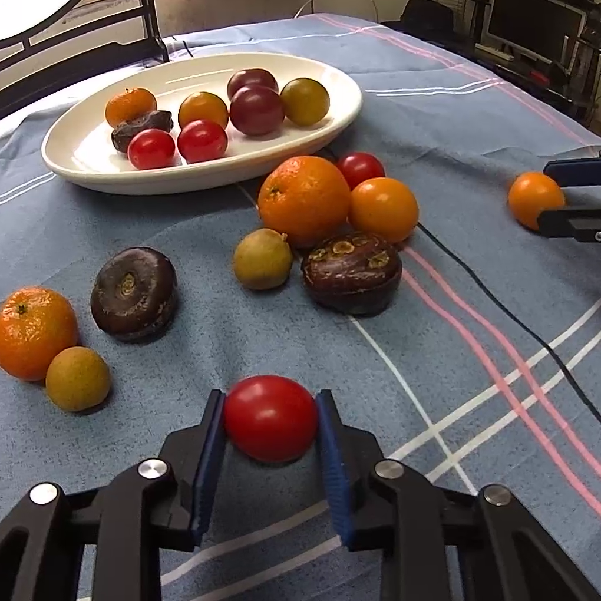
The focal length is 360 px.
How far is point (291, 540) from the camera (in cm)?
9.7
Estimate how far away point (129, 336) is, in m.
0.142
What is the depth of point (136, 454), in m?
0.118
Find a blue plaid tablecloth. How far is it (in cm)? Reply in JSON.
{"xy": [481, 373], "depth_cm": 12.8}
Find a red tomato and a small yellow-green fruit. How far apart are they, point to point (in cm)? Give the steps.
Red tomato: at (270, 418), depth ≈ 10.2 cm
Small yellow-green fruit: at (263, 259), depth ≈ 14.8 cm
Difference in the image plane ≈ 5.3 cm
Depth difference = 14.8 - 10.2 = 4.6 cm
Total distance = √(difference in the image plane² + depth difference²) = √(5.3² + 4.6²) = 7.0 cm
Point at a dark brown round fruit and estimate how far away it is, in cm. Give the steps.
Position in the image: (352, 273)
Edge pixels: (304, 258), (397, 286)
Apparent span = √((397 - 304)² + (286 - 258)²) = 97 px
Actual span ≈ 4.0 cm
Depth = focal length × actual span / apparent span = 360 × 4.0 / 97 = 14.8 cm
